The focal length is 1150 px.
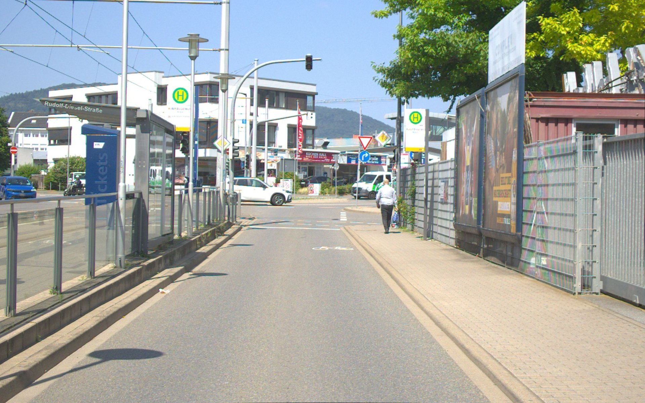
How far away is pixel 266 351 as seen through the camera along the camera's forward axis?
10507 millimetres

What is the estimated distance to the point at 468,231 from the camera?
1022 inches

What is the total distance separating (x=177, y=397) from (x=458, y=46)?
2598 centimetres

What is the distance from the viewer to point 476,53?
110 ft

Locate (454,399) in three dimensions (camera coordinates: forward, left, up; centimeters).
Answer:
(826, -96, -144)

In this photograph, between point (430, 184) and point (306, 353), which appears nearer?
point (306, 353)

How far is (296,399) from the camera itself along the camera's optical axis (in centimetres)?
816

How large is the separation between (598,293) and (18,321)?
7.84m

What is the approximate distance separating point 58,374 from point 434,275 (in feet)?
32.4

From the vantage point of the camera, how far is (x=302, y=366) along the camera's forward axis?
32.0ft

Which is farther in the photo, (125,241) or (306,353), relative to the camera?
(125,241)

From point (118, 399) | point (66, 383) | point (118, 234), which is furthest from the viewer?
point (118, 234)

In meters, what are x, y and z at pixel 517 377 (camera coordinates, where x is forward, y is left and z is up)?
(8.88, -1.52, -1.38)

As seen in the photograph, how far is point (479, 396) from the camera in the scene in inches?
331

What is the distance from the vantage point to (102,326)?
37.8ft

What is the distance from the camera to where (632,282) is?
46.2ft

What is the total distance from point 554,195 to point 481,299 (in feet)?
9.28

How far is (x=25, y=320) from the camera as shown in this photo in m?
10.3

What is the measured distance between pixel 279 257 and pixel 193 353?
516 inches

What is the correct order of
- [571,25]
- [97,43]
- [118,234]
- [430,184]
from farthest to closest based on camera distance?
[97,43], [430,184], [571,25], [118,234]

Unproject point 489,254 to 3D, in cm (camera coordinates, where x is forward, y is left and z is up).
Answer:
(2274, -334, -112)

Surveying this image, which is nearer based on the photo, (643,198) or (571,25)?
(643,198)

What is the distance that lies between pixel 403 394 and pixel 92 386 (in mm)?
2337
